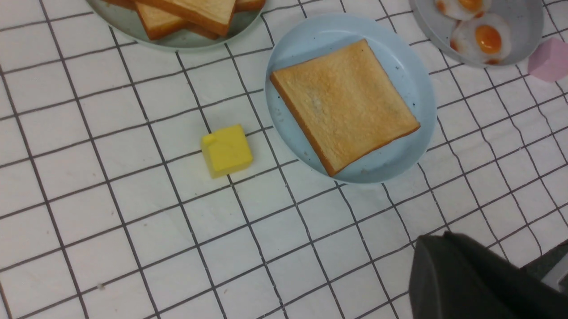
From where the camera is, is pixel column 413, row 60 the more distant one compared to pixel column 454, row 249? yes
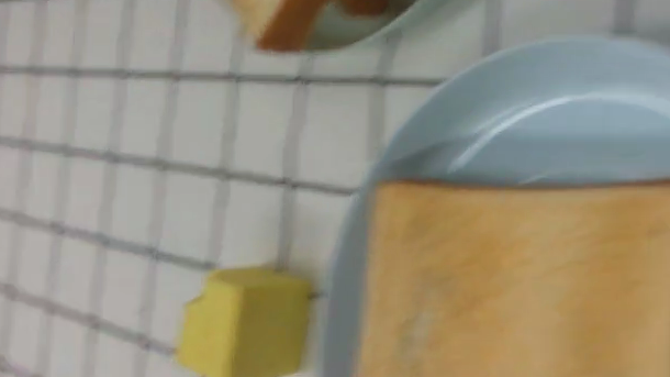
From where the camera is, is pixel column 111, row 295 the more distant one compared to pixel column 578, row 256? yes
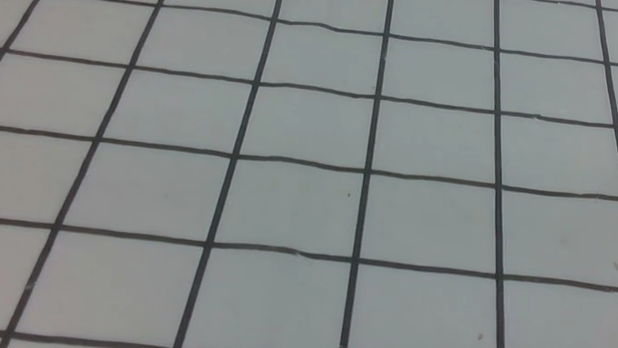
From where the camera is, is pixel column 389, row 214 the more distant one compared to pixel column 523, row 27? no
